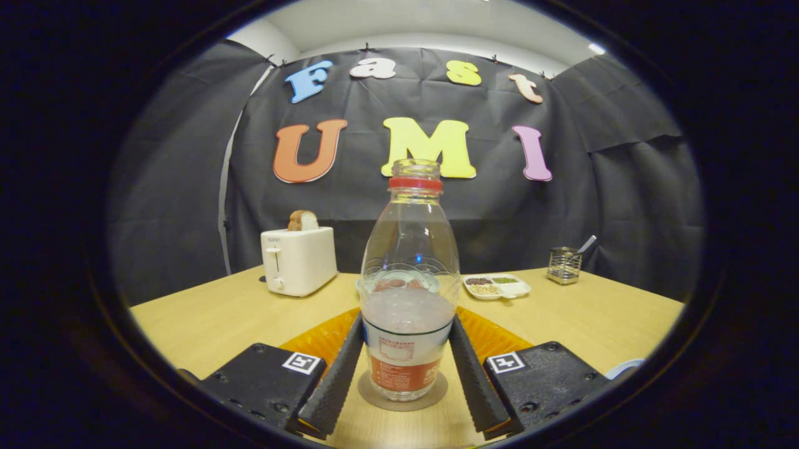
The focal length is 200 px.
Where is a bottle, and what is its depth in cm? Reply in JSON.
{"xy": [409, 289], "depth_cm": 10.1}
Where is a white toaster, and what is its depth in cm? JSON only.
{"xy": [298, 251], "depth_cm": 37.1}
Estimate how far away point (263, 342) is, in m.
0.18
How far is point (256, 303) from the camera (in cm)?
30.4
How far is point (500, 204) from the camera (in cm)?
67.1
